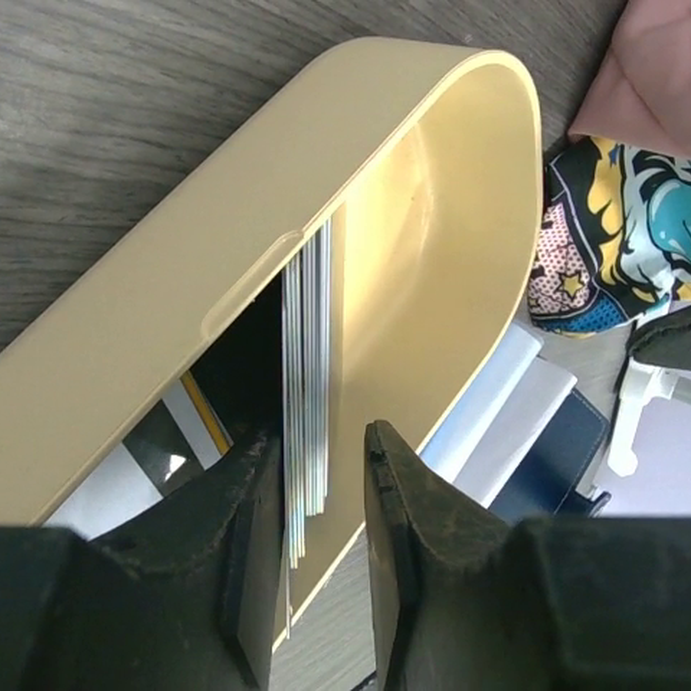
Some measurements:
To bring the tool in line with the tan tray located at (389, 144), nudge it right.
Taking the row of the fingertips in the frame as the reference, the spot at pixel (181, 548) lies below it.
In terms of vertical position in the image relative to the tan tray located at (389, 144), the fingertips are further down.
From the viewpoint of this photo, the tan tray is 119 millimeters away.
